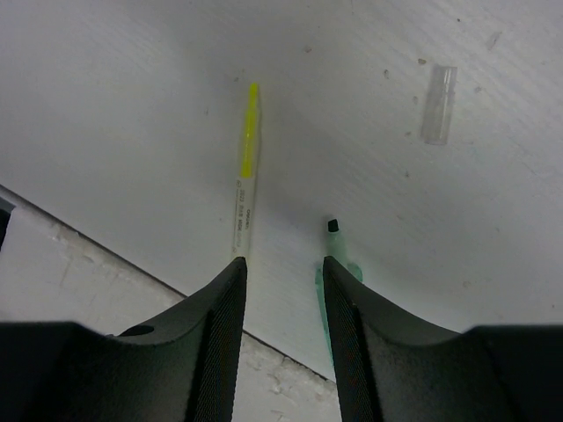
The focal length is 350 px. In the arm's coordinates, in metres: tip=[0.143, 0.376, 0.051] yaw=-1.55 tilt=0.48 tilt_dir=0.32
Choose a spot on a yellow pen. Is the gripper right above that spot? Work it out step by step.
Yellow pen: at (247, 167)
Going straight down, the gripper lands at: (297, 216)
Gap right in the image ≈ -0.026 m
Gap up in the image ≈ 0.027 m
Image right, in the arm's axes = (cos(yaw), sin(yaw)) = (cos(-1.55), sin(-1.55)) = (0.021, -1.000)
Image up, in the arm's axes = (-sin(yaw), cos(yaw)) = (1.000, 0.021)
Move = gap right · image right + gap up · image up = -0.026 · (0.021, -1.000) + 0.027 · (1.000, 0.021) = (0.026, 0.027) m
Target = tip + move = (0.143, 0.376) + (0.026, 0.027) = (0.169, 0.403) m
Distance to move = √(0.026² + 0.027²) = 0.037 m
Lined up (within 0.02 m)? 0.037 ≥ 0.02, so no
